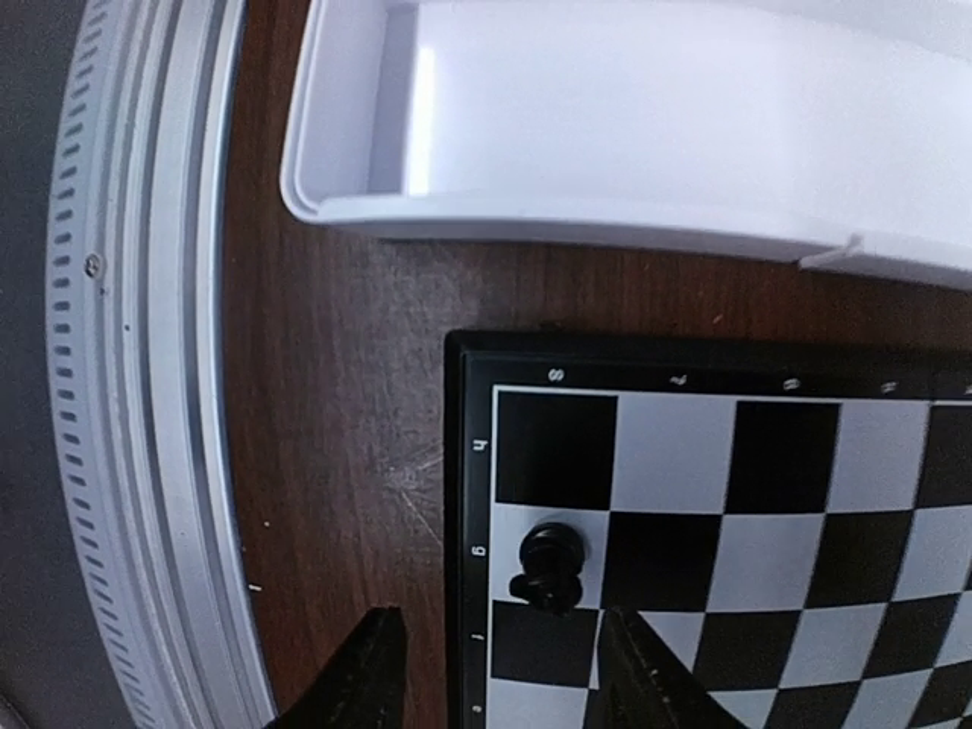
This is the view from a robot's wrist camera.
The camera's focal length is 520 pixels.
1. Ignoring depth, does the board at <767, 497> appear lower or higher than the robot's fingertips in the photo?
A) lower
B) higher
B
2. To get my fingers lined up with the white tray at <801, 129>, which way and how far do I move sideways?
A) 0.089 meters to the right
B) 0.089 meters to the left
A
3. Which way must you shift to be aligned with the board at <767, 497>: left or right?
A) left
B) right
B
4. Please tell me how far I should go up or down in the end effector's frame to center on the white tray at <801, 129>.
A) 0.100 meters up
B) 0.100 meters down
A
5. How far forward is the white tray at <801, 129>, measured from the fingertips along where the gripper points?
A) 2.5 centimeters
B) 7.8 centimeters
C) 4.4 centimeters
B
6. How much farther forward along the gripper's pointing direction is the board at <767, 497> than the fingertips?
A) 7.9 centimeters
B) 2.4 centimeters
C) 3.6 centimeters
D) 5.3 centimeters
C
